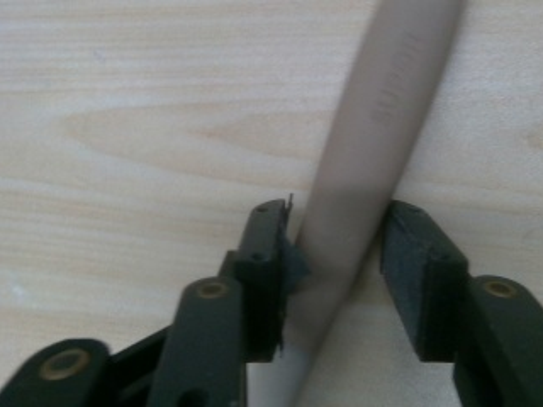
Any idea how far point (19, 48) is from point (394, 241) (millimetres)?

143 mm

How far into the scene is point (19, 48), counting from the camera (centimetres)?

13.6 cm

